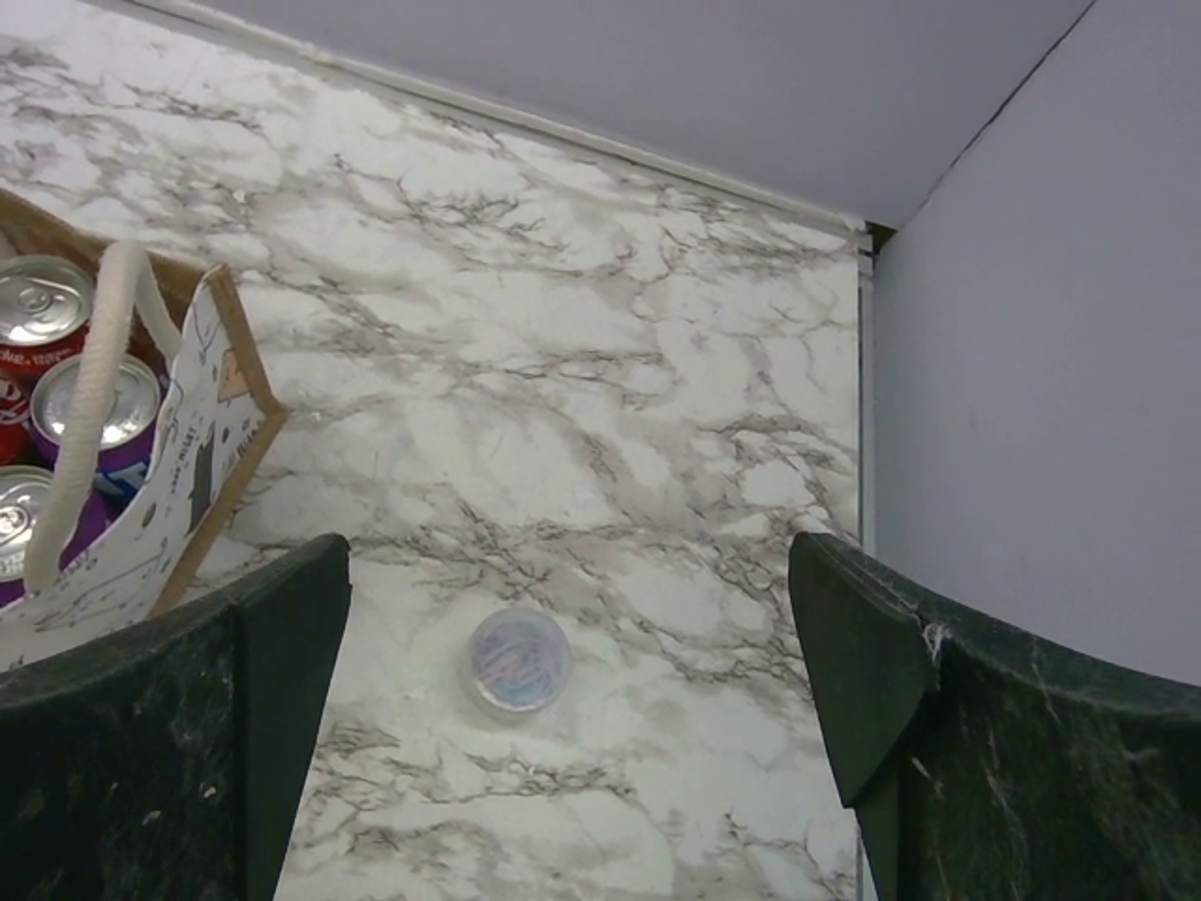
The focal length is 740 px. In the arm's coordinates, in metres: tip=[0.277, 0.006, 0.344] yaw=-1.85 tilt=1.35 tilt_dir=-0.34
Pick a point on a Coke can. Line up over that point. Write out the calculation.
Coke can: at (47, 291)
Spot straight below the gripper: (456, 727)
Gap right in the picture ≈ -0.224 m
Gap up in the picture ≈ 0.190 m
Picture right, in the arm's axes = (cos(yaw), sin(yaw)) = (cos(-1.85), sin(-1.85)) = (-0.276, -0.961)
Picture up, in the arm's axes = (-sin(yaw), cos(yaw)) = (0.961, -0.276)
Move = gap right × picture right + gap up × picture up = -0.224 × (-0.276, -0.961) + 0.190 × (0.961, -0.276) = (0.244, 0.163) m
Goal = tip + move = (0.277, 0.006) + (0.244, 0.163) = (0.521, 0.169) m
Length of the move = √(0.244² + 0.163²) = 0.293 m
Lined up before moving (within 0.02 m)? 0.293 ≥ 0.02, so no
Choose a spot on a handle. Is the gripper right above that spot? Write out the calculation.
Handle: at (126, 282)
Spot straight below the gripper: (456, 727)
Gap right in the picture ≈ -0.131 m
Gap up in the picture ≈ 0.107 m
Picture right, in the arm's axes = (cos(yaw), sin(yaw)) = (cos(-1.85), sin(-1.85)) = (-0.276, -0.961)
Picture up, in the arm's axes = (-sin(yaw), cos(yaw)) = (0.961, -0.276)
Move = gap right × picture right + gap up × picture up = -0.131 × (-0.276, -0.961) + 0.107 × (0.961, -0.276) = (0.139, 0.096) m
Goal = tip + move = (0.277, 0.006) + (0.139, 0.096) = (0.416, 0.102) m
Length of the move = √(0.139² + 0.096²) = 0.169 m
Lined up (within 0.02 m)? 0.169 ≥ 0.02, so no
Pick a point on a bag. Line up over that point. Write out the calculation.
Bag: at (222, 417)
Spot straight below the gripper: (456, 727)
Gap right in the picture ≈ -0.143 m
Gap up in the picture ≈ 0.151 m
Picture right, in the arm's axes = (cos(yaw), sin(yaw)) = (cos(-1.85), sin(-1.85)) = (-0.276, -0.961)
Picture up, in the arm's axes = (-sin(yaw), cos(yaw)) = (0.961, -0.276)
Move = gap right × picture right + gap up × picture up = -0.143 × (-0.276, -0.961) + 0.151 × (0.961, -0.276) = (0.185, 0.096) m
Goal = tip + move = (0.277, 0.006) + (0.185, 0.096) = (0.462, 0.102) m
Length of the move = √(0.185² + 0.096²) = 0.208 m
Lined up before moving (within 0.02 m)? 0.208 ≥ 0.02, so no
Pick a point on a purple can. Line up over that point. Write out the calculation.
Purple can: at (23, 483)
Spot straight below the gripper: (456, 727)
Gap right in the picture ≈ -0.207 m
Gap up in the picture ≈ 0.088 m
Picture right, in the arm's axes = (cos(yaw), sin(yaw)) = (cos(-1.85), sin(-1.85)) = (-0.276, -0.961)
Picture up, in the arm's axes = (-sin(yaw), cos(yaw)) = (0.961, -0.276)
Move = gap right × picture right + gap up × picture up = -0.207 × (-0.276, -0.961) + 0.088 × (0.961, -0.276) = (0.142, 0.175) m
Goal = tip + move = (0.277, 0.006) + (0.142, 0.175) = (0.419, 0.181) m
Length of the move = √(0.142² + 0.175²) = 0.225 m
Lined up before moving (within 0.02 m)? 0.225 ≥ 0.02, so no
